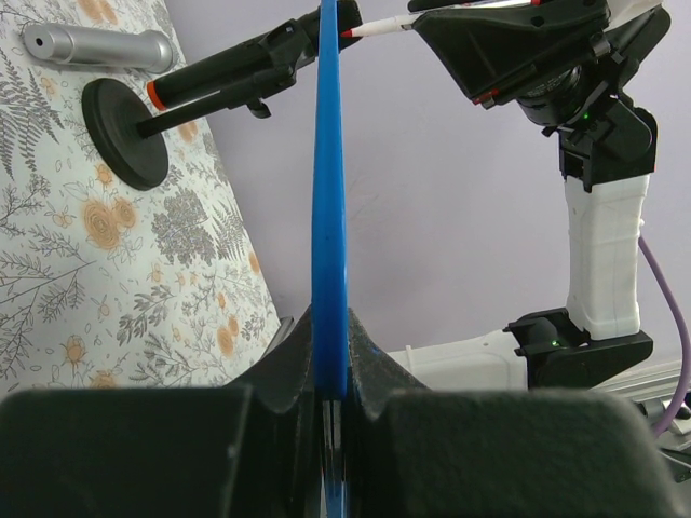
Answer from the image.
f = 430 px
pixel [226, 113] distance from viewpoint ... 0.735 m
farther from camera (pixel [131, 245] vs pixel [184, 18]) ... pixel [184, 18]
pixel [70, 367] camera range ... 0.288 m
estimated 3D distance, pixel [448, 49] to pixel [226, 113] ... 0.535 m
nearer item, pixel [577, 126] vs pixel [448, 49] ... pixel [448, 49]
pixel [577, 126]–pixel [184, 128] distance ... 0.491 m
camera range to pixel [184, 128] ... 0.598 m
